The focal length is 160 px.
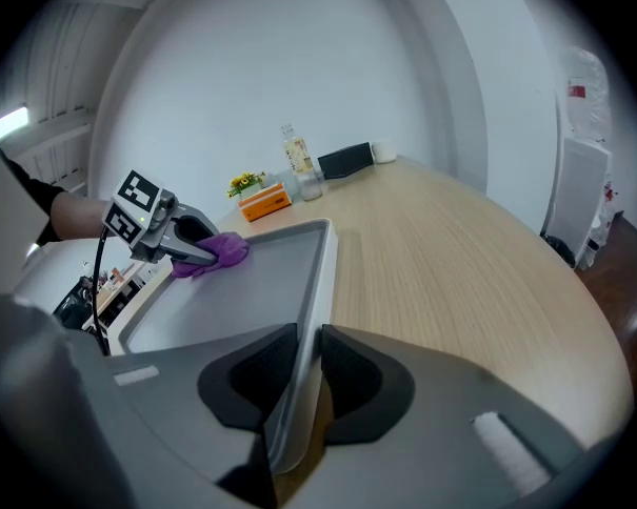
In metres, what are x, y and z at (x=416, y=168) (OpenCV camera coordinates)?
(0.294, -0.253, 0.397)

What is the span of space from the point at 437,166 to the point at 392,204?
0.717m

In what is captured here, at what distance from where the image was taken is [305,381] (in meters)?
0.089

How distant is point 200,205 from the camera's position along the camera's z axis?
3.368ft

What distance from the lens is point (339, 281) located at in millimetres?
164

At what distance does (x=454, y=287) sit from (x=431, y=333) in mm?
48

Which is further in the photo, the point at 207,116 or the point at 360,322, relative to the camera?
the point at 207,116

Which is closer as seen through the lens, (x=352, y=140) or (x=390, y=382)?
(x=390, y=382)

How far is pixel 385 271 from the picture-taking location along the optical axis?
6.00 inches

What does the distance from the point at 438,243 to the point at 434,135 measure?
82.1cm

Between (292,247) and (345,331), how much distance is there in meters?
0.149

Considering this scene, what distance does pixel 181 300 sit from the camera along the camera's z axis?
19.7 cm

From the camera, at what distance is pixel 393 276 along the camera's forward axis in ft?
0.473

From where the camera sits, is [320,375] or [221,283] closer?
[320,375]

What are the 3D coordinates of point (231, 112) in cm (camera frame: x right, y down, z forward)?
(-47.9, -79.0, 62.1)

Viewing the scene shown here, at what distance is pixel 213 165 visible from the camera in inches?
32.63

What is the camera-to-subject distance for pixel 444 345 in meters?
0.082
